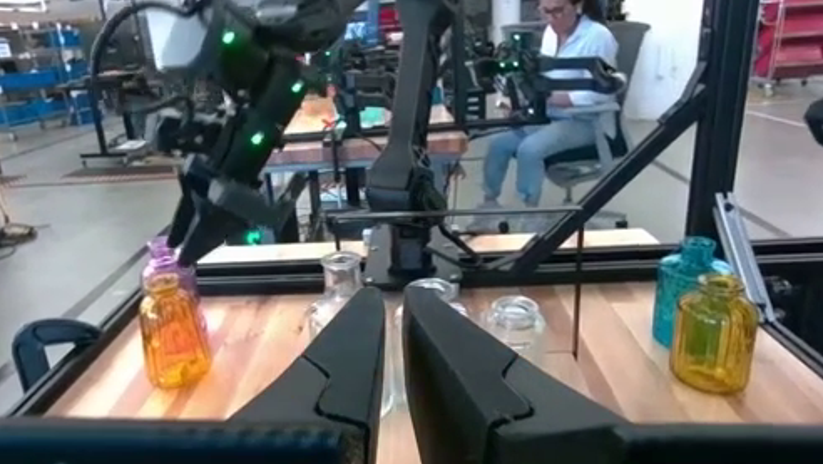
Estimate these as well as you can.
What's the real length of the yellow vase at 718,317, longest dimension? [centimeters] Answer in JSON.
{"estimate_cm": 10.5}
